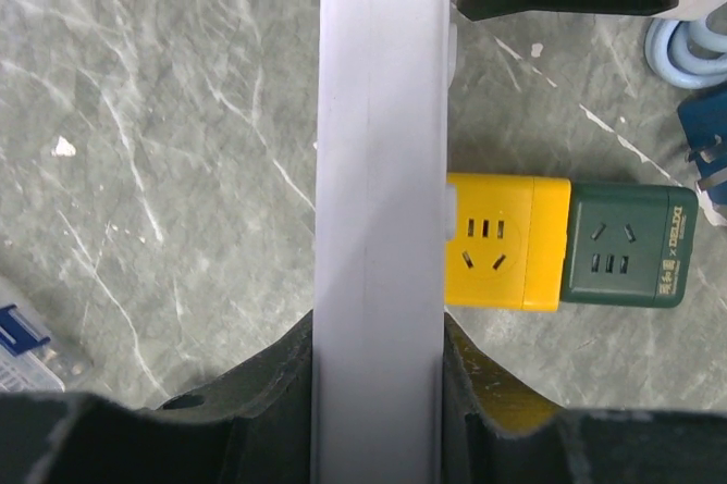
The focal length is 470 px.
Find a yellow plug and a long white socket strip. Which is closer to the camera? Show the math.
Yellow plug: pixel (507, 245), depth ≈ 20.4 cm
Long white socket strip: pixel (382, 95), depth ≈ 10.5 cm
Comparison: 10.5 < 20.4
Closer: long white socket strip
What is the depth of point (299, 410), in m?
0.096
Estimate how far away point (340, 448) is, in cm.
10.5
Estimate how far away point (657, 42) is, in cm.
23.7
